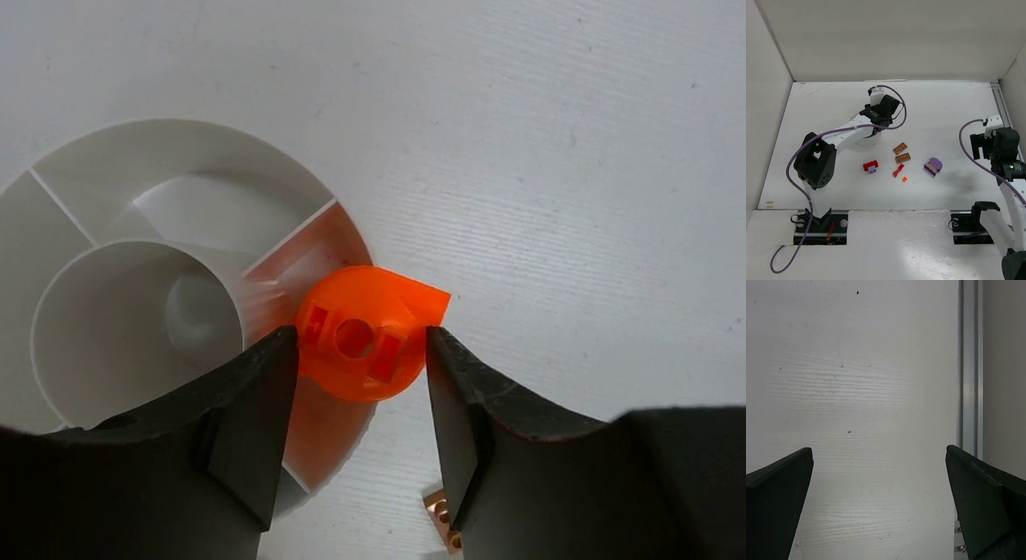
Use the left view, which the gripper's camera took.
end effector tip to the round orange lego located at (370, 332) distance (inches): 0.3
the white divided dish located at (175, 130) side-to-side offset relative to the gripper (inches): left: 2.5
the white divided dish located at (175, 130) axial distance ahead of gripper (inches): 2.4
